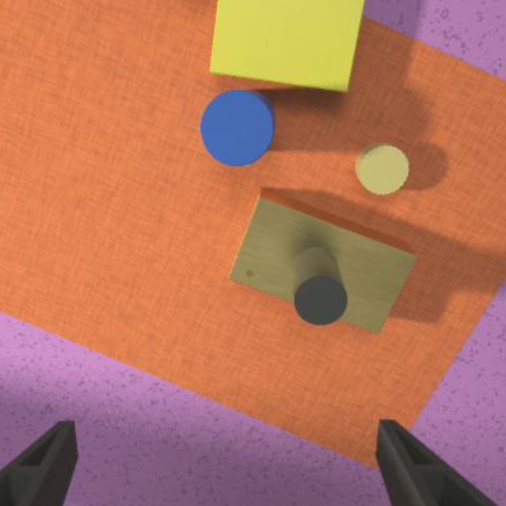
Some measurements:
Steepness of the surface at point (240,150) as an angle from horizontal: 0 deg
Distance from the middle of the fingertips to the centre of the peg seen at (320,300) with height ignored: 1.5 inches
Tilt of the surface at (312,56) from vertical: 90 deg
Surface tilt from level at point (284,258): 0 deg
